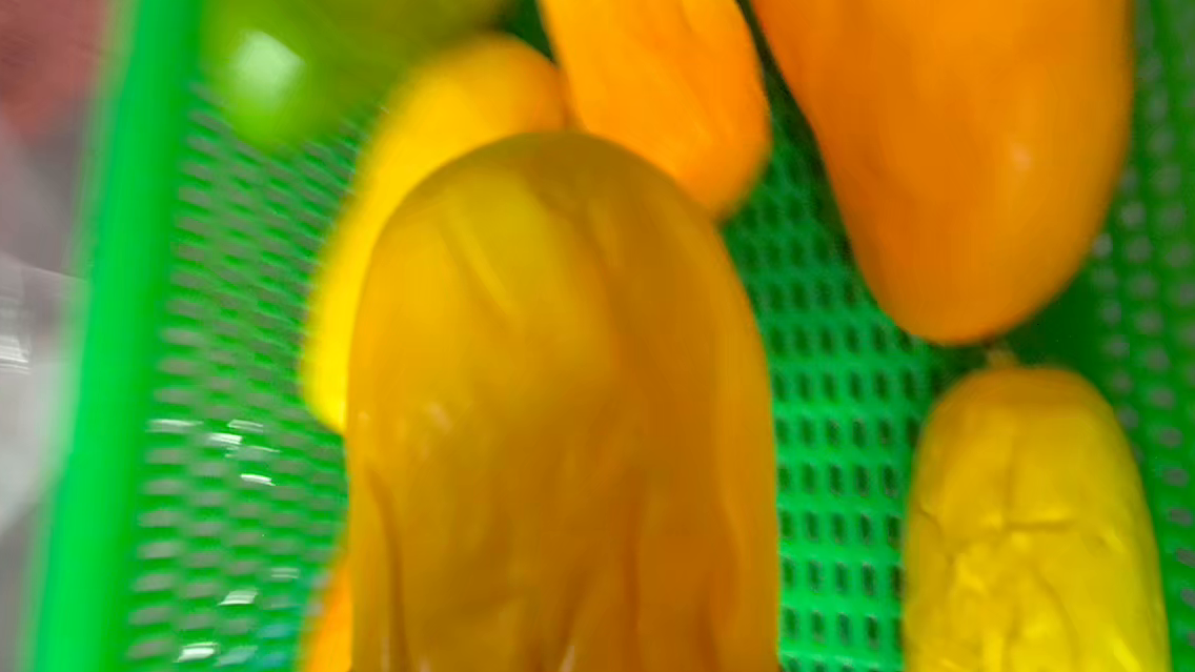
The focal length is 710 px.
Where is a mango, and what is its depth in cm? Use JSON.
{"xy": [560, 514], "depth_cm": 7.0}
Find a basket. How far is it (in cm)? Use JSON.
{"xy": [90, 428], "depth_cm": 17.8}
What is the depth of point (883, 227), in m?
0.16
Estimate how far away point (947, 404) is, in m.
0.17
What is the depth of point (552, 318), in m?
0.07
